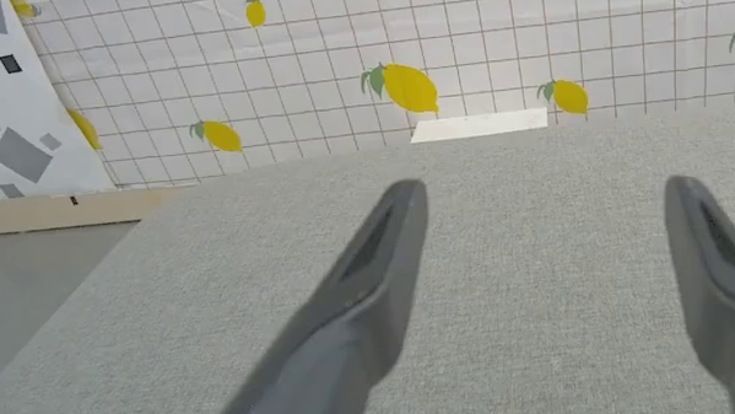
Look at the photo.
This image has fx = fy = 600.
What's the distance from my viewpoint to the surface at 485,26?
(a) 90.1 centimetres
(b) 864.2 centimetres
(c) 406.8 centimetres
(d) 191.5 centimetres
a
What's the as-the-crow-flies distance from the surface at 292,247 to the surface at 444,381?
(a) 15.9 centimetres
(b) 7.6 centimetres
a
Compare the depth of the surface at 292,247 and the surface at 27,192. Which is farther?
(a) the surface at 27,192
(b) the surface at 292,247
a
What distance separates the surface at 129,197 from the camera?
(a) 51.8 centimetres
(b) 81.0 centimetres
(c) 198.4 centimetres
(d) 126.8 centimetres
d
Tell me how far it is between the surface at 39,178 and the surface at 129,197.
(a) 17.1 centimetres
(b) 12.1 centimetres
(c) 8.6 centimetres
a
